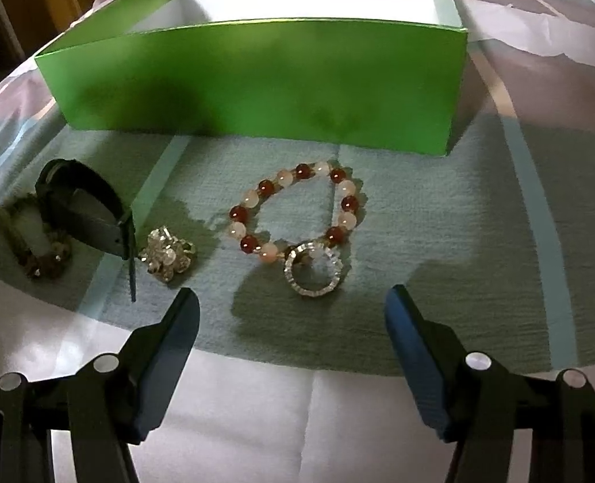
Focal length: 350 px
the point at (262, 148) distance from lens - 19.0 cm.
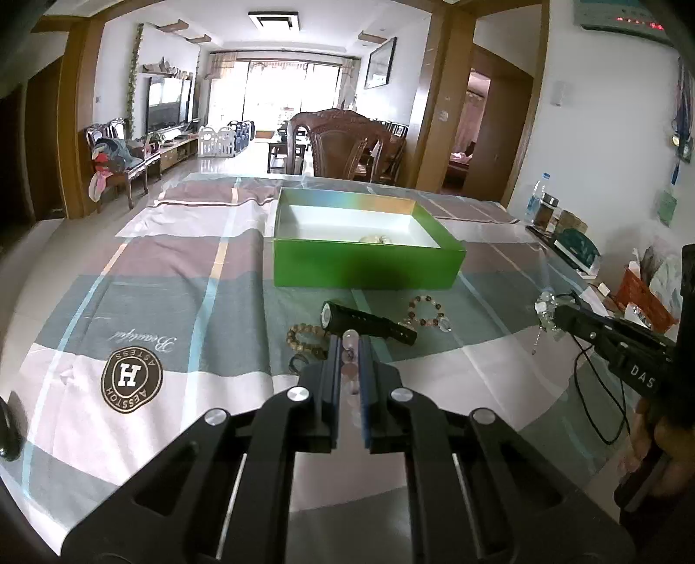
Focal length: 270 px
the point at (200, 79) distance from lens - 383.1 cm.
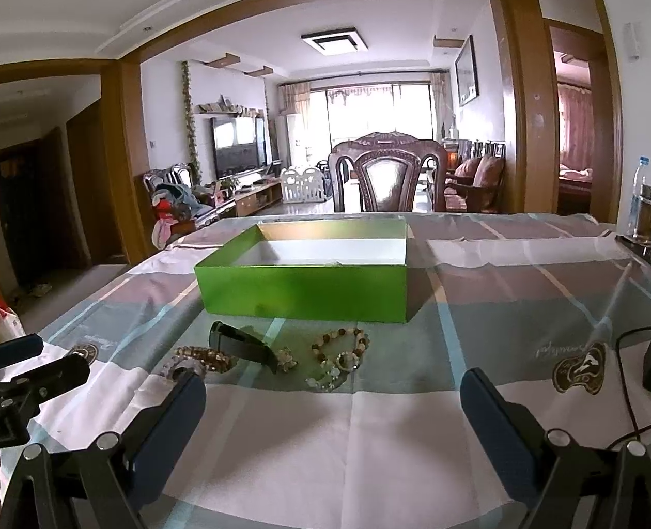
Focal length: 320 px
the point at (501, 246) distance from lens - 53.4 cm.
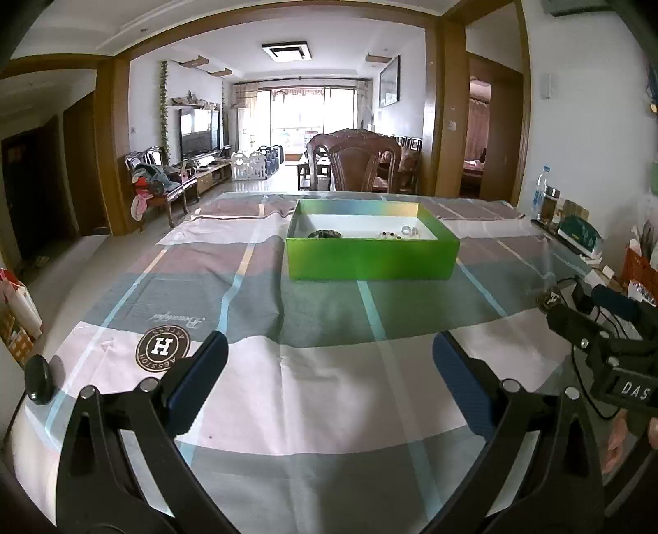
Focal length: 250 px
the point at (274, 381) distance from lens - 23.0 cm.
